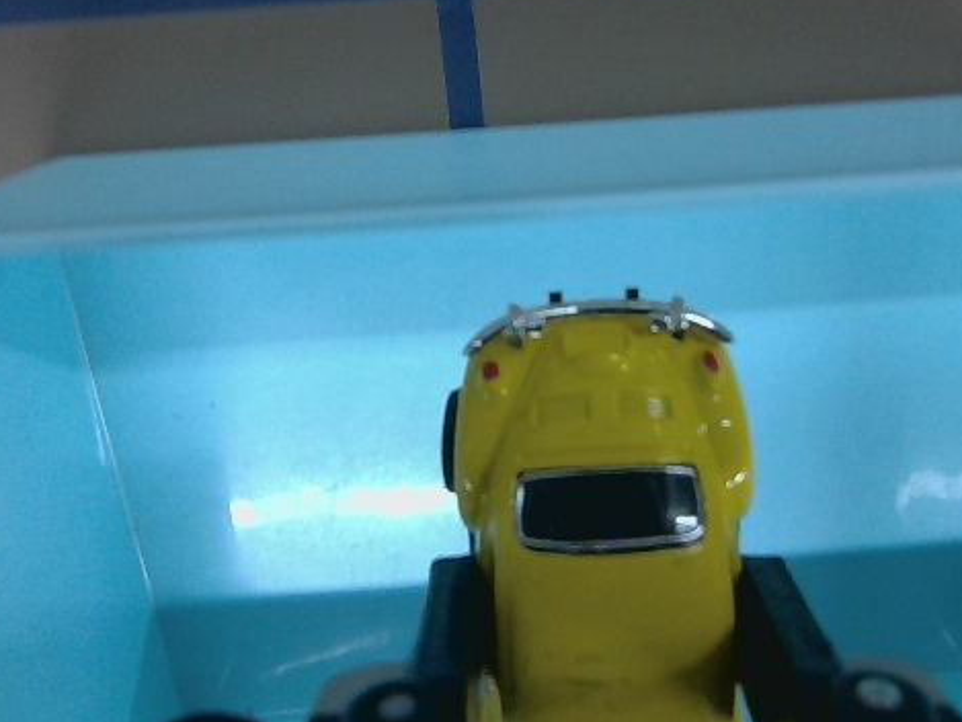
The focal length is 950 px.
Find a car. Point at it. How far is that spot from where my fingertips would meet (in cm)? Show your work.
Where the fingertips would meet: at (609, 619), depth ~ 16.0 cm
Car: at (595, 423), depth ~ 14.6 cm
Forward = object depth - fingertip depth = 14.6 - 16.0 = -1.4 cm
Right of the fingertips ~ -0.3 cm
Down from the fingertips ~ -3.5 cm
Distance = sqrt(forward**2 + right**2 + down**2) = sqrt((-1.4)**2 + (-0.3)**2 + (-3.5)**2) = 3.8 cm
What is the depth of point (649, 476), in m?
0.142
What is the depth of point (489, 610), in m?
0.146
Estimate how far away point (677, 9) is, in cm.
26.7
